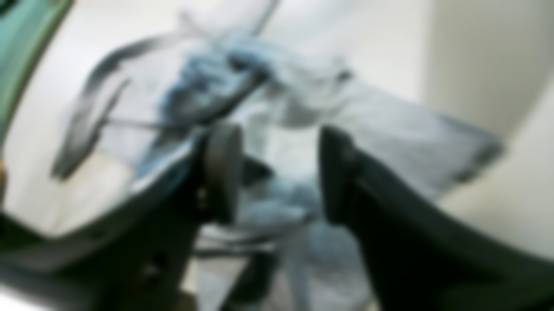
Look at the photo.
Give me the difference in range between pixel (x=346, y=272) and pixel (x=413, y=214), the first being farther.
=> Roughly 0.139 meters farther from the camera.
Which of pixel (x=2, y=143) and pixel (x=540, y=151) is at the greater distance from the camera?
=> Pixel (x=2, y=143) sits farther back.
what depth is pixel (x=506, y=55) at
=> Roughly 0.227 meters from the viewpoint.
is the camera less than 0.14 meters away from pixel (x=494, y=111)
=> No
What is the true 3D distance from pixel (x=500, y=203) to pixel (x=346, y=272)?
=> I get 0.144 meters.
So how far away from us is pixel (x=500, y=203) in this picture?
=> 0.200 meters or so.
